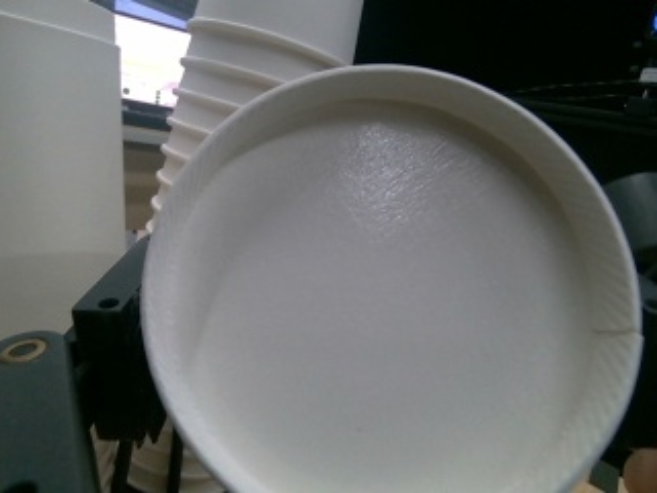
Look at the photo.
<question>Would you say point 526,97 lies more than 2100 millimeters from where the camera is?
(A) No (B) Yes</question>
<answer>(A) No</answer>
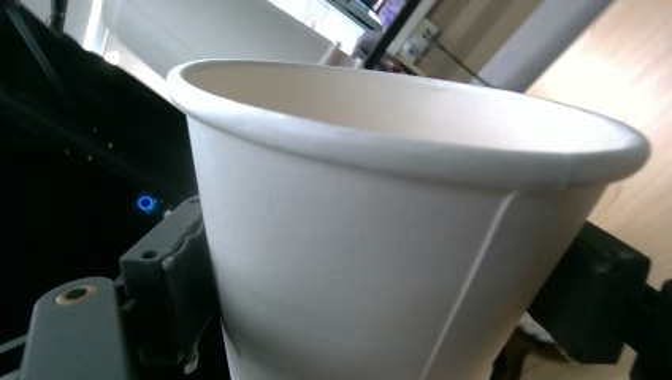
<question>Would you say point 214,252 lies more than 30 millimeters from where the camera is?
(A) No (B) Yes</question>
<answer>(B) Yes</answer>
